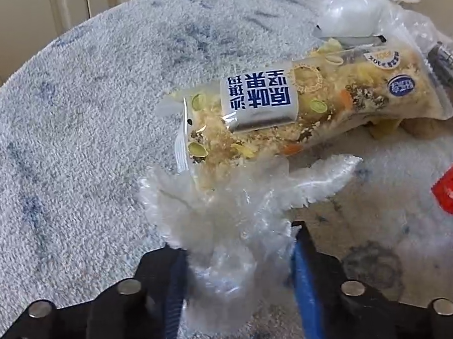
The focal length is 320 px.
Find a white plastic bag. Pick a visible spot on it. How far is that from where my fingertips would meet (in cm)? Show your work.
Where the fingertips would meet: pixel (239, 233), depth: about 13.1 cm
White plastic bag: pixel (233, 229), depth: about 11.0 cm
Forward = object depth - fingertip depth = 11.0 - 13.1 = -2.1 cm
Right of the fingertips: about -0.2 cm
Down from the fingertips: about -0.7 cm
Distance = sqrt(forward^2 + right^2 + down^2) = sqrt((-2.1)^2 + (-0.2)^2 + (-0.7)^2) = 2.2 cm
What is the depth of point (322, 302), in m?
0.075
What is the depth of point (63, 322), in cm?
6.7
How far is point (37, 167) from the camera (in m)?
0.150
